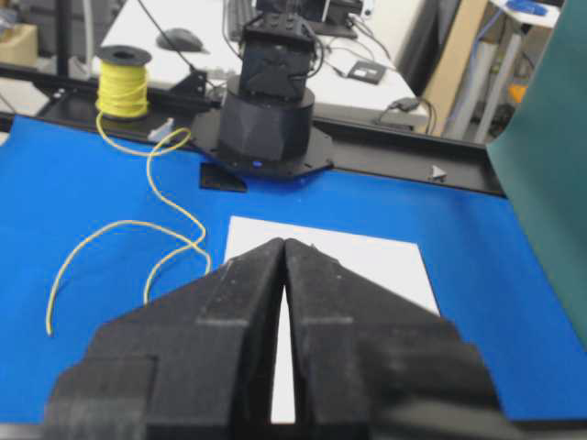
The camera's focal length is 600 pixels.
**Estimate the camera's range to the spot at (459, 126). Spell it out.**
Seventy-six inches.

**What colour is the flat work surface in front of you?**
Blue

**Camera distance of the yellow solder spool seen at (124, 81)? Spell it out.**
Twenty-eight inches.

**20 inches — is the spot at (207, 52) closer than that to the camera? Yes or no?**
No.

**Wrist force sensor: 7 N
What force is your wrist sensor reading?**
7 N

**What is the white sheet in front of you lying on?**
The table surface

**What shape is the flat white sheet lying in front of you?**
Rectangular

